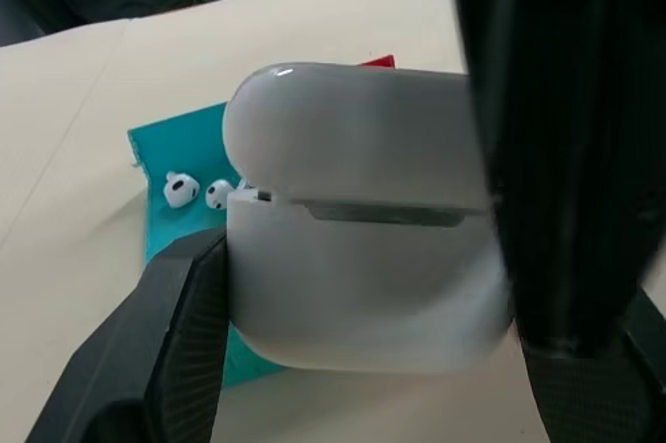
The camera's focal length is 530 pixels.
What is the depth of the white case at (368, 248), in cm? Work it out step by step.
True size ≈ 4.8 cm
Edge pixels: (361, 66), (373, 370)
Size in the image = √((373 − 361)² + (370 − 66)²) = 304 px
Distance = focal length × true size ÷ size in the image = 530 × 4.8 ÷ 304 = 8.4 cm
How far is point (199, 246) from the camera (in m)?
0.084
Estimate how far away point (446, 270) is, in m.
0.082
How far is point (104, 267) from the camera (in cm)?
26.3
